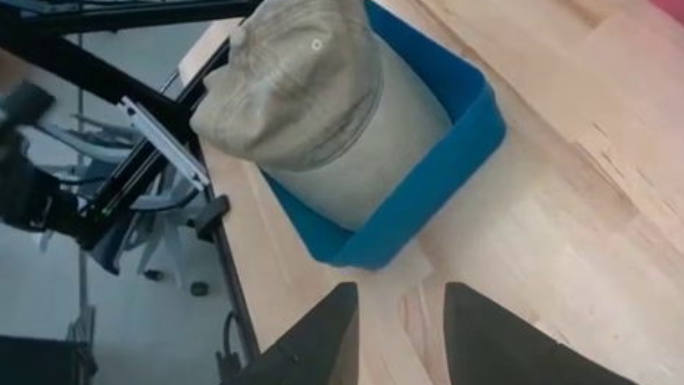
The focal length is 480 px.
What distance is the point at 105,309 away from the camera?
2408mm

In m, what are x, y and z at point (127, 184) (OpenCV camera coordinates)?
(-0.333, -0.011, 0.756)

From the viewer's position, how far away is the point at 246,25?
38.8cm

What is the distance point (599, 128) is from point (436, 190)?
12.5cm

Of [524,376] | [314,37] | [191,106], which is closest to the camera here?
[524,376]

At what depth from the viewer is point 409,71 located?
0.387m

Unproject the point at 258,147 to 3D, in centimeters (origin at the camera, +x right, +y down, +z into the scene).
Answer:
(-6.4, -3.4, 37.4)

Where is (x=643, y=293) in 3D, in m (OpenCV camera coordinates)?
(0.187, 0.062, 0.283)

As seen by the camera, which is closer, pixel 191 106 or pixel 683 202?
pixel 683 202

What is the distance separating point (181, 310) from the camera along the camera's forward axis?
1987 millimetres

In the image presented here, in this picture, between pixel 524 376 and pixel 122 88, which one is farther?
pixel 122 88

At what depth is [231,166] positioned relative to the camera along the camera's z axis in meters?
0.622

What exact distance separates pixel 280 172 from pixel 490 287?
7.23 inches

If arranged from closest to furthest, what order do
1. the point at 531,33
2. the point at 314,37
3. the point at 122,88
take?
1. the point at 314,37
2. the point at 531,33
3. the point at 122,88

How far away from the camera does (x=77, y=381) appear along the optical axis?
7.469 feet

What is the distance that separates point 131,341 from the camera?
2.152 metres

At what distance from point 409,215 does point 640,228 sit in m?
0.161

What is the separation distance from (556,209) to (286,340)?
0.310m

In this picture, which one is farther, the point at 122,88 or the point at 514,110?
the point at 122,88

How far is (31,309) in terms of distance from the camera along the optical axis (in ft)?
9.824

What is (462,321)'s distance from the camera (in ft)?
0.288

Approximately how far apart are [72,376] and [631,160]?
104.27 inches

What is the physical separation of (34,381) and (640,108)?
2.620m
